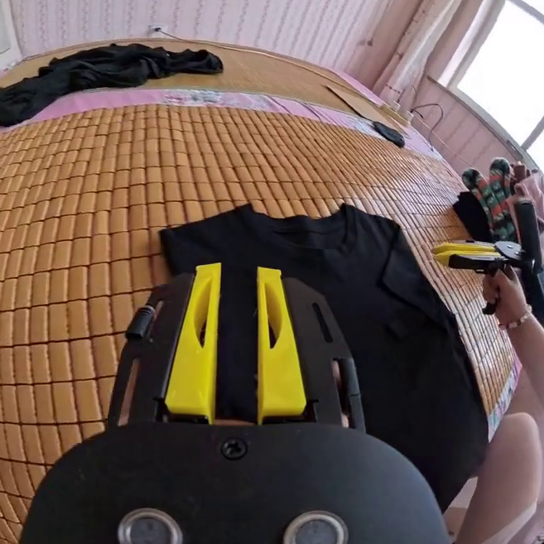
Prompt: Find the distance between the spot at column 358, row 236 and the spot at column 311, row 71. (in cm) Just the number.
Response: 114.6

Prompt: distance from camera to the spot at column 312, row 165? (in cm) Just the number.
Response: 41.0

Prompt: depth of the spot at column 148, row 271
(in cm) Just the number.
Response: 20.9

